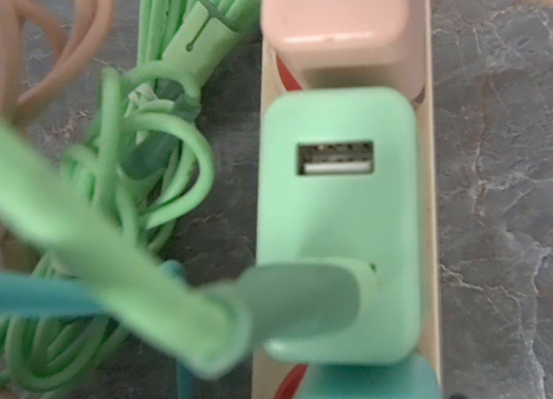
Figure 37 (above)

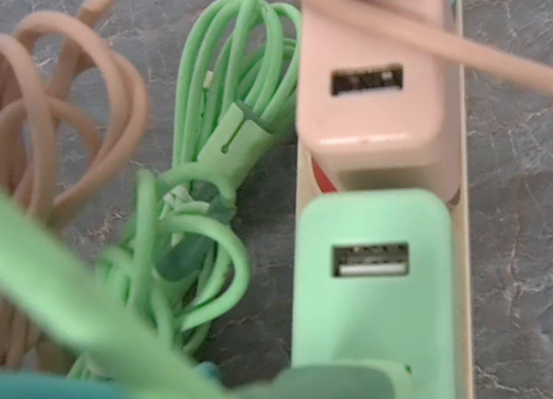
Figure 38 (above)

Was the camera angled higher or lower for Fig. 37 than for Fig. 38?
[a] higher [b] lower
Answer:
b
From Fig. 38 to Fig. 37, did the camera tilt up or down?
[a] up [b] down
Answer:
b
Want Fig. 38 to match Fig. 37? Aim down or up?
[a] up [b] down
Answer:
b
